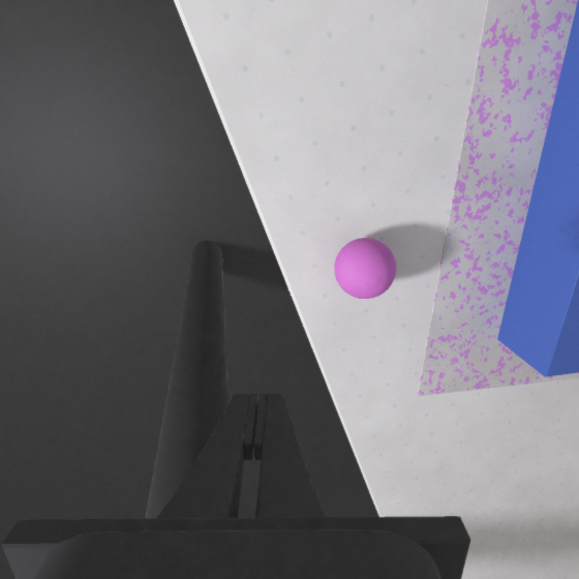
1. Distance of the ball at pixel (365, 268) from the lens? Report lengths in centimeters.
25.0 cm
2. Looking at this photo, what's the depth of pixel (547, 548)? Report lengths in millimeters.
507 mm
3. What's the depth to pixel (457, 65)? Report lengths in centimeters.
24.8 cm
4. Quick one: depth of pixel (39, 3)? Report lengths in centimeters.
88.2 cm
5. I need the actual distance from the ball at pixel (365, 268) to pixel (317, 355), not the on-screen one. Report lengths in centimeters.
10.1 cm
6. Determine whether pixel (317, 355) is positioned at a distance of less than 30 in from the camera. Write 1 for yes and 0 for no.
1
